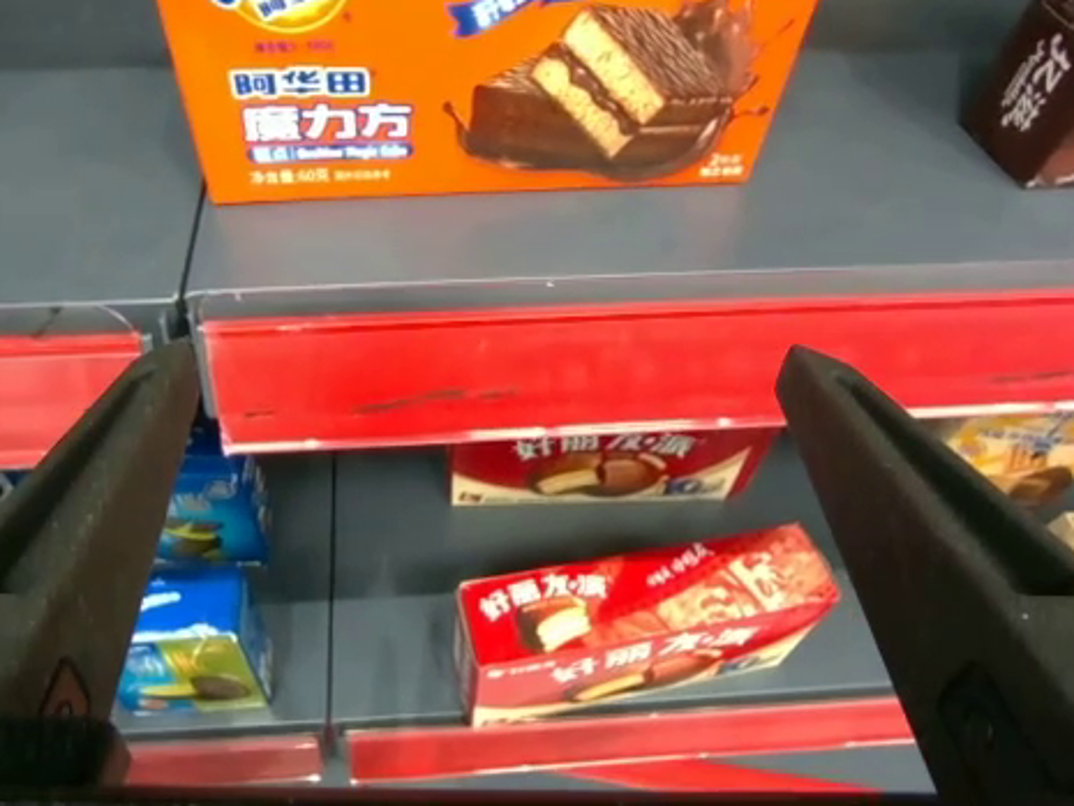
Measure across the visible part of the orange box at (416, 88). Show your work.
Physical size ~ 17.2 cm
Edge pixels: (181, 88), (781, 88)
Size in pixels = 781 - 181 = 600 px
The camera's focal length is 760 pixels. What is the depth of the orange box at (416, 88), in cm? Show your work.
Distance = focal length * physical size / size in pixels = 760 * 17.2 / 600 = 21.8 cm
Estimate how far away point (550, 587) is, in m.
0.461
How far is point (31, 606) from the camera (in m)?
0.073
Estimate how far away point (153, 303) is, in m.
0.212
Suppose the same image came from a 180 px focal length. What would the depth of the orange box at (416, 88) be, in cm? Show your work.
Distance = focal length * physical size / size in pixels = 180 * 17.2 / 600 = 5.2 cm
